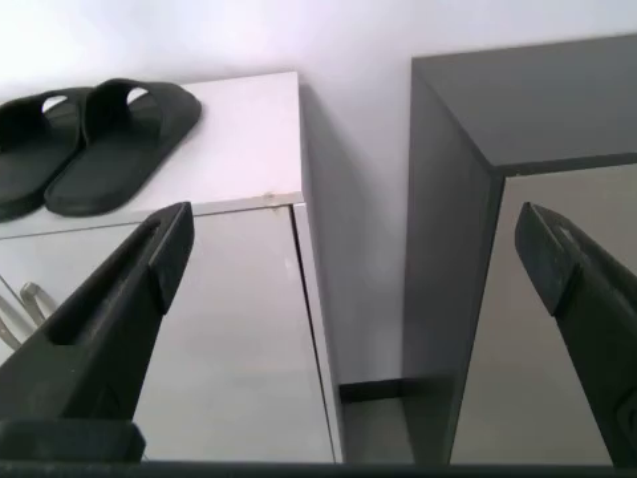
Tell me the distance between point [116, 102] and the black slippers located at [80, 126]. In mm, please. 52 millimetres
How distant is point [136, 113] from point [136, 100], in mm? 35 millimetres
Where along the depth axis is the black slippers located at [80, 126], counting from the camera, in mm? 445 millimetres
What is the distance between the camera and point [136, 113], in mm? 475 millimetres
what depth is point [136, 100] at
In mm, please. 499 millimetres
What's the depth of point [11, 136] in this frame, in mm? 451 millimetres
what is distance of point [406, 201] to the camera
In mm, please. 706 millimetres
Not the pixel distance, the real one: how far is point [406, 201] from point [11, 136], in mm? 529 millimetres
